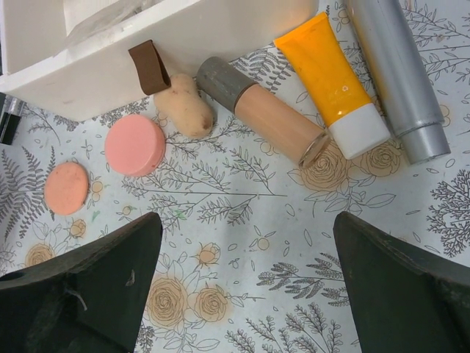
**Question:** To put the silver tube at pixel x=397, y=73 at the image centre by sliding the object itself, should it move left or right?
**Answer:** left

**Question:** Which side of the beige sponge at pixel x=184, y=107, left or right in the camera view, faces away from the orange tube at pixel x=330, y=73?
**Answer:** left

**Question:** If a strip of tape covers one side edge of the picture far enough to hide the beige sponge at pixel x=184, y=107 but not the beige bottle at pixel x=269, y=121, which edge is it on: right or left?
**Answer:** left

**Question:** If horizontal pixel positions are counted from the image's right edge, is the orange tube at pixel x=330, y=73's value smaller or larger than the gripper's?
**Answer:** smaller

